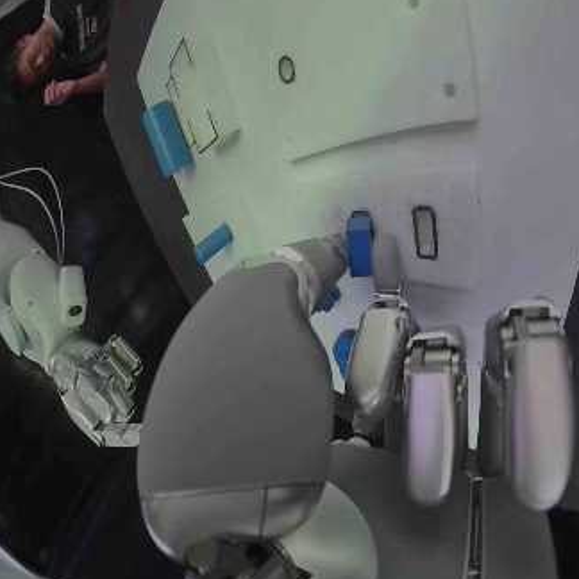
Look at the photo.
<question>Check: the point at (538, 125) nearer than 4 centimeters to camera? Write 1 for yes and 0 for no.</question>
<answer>0</answer>
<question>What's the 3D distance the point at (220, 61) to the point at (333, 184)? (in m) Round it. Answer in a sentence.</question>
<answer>The distance separating the point at (220, 61) and the point at (333, 184) is roughly 0.11 meters.</answer>
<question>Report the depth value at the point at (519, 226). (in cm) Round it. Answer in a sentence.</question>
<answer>In this image, the depth of the point at (519, 226) is roughly 8 centimeters.</answer>
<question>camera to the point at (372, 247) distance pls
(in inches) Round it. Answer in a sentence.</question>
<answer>The camera sees the point at (372, 247) at a depth of 5 inches.</answer>
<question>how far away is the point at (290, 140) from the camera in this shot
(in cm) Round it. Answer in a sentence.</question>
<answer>The depth of the point at (290, 140) is 14 centimeters.</answer>
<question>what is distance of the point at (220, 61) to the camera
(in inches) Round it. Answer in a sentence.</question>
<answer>The point at (220, 61) appears at a camera distance of 6 inches.</answer>
